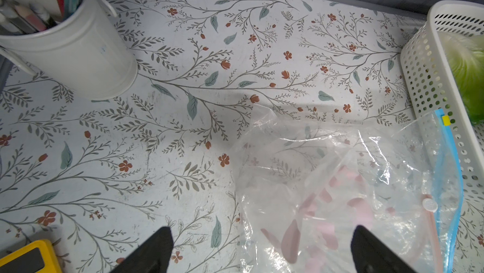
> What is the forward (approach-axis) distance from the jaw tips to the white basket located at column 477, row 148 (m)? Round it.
0.16 meters more.
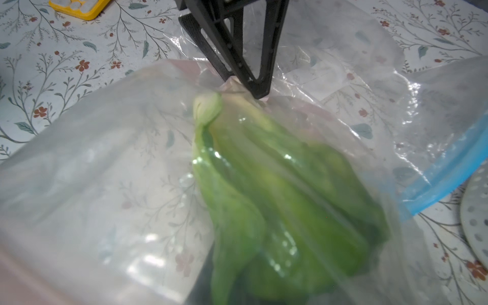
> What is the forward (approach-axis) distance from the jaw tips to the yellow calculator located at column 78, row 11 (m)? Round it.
0.27 meters more.
